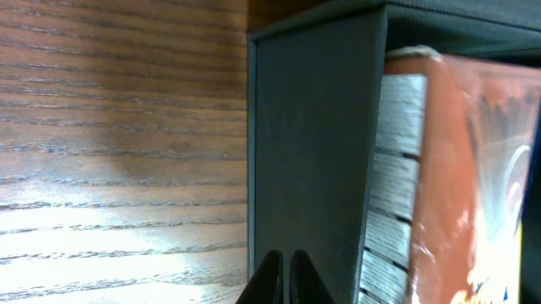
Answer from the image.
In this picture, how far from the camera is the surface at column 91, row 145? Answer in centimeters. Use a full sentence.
The surface at column 91, row 145 appears at a camera distance of 12.4 centimeters.

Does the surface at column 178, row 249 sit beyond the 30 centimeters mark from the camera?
no

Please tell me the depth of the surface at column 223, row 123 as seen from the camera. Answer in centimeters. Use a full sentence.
The distance from the camera to the surface at column 223, row 123 is 14.3 centimeters.

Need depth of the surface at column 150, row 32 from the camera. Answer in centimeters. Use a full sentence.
The distance from the camera to the surface at column 150, row 32 is 12.3 centimeters.

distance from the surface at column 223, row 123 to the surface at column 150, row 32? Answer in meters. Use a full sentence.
The estimated distance from the surface at column 150, row 32 to the surface at column 223, row 123 is 0.047 meters.

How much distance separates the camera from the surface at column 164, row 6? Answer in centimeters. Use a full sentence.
The distance from the camera to the surface at column 164, row 6 is 12.3 centimeters.

